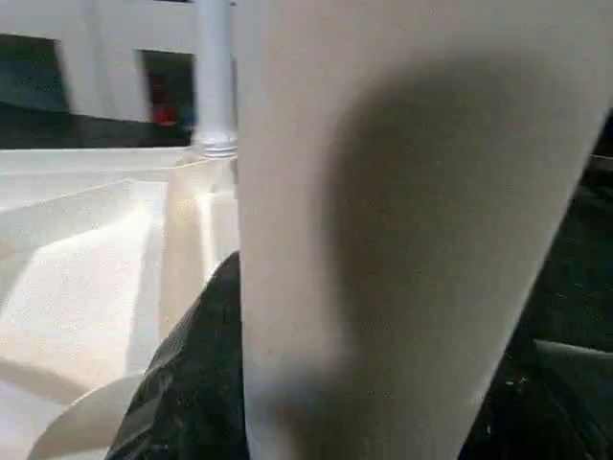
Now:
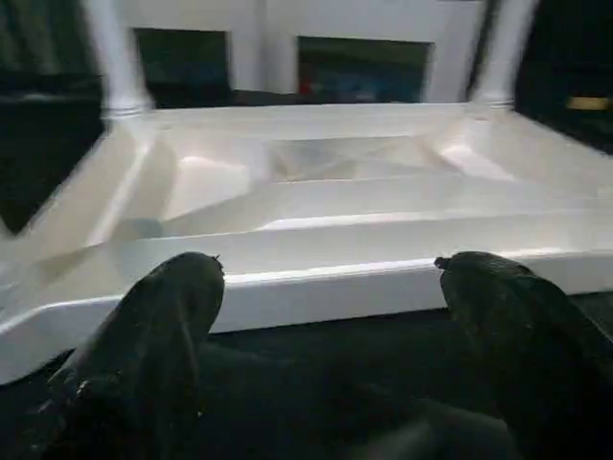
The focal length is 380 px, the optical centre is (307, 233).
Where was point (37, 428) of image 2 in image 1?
on the gripper
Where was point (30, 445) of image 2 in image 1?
on the gripper
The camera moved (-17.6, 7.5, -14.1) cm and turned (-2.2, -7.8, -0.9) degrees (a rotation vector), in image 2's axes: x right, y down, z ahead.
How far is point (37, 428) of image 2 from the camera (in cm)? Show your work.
Match in image 1: it moves with the camera, so can't triangulate
Depth by eye ≈ 5.0 cm
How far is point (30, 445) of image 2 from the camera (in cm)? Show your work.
Match in image 1: it moves with the camera, so can't triangulate
Depth by eye ≈ 5.0 cm
